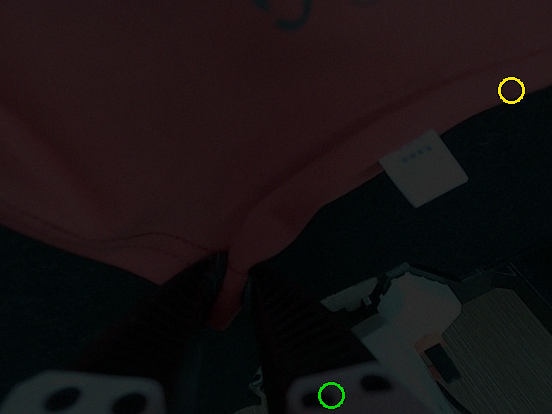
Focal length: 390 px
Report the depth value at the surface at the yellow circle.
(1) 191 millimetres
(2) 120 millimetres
2
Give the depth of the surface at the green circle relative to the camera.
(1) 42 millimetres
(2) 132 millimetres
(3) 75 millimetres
3
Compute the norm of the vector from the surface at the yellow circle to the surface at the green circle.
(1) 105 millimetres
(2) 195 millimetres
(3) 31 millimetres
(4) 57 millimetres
1
